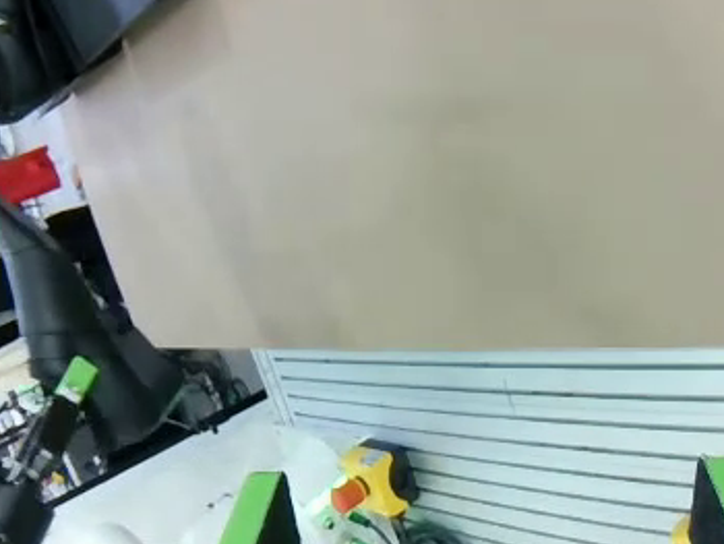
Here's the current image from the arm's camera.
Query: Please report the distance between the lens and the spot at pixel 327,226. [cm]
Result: 63.8
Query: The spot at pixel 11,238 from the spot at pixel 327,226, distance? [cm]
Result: 28.9
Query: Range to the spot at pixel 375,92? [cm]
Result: 53.6
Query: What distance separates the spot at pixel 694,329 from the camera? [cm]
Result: 40.2
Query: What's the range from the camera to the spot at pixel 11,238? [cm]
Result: 63.1
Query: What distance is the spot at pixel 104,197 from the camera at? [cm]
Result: 103.6
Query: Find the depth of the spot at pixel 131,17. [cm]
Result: 66.0
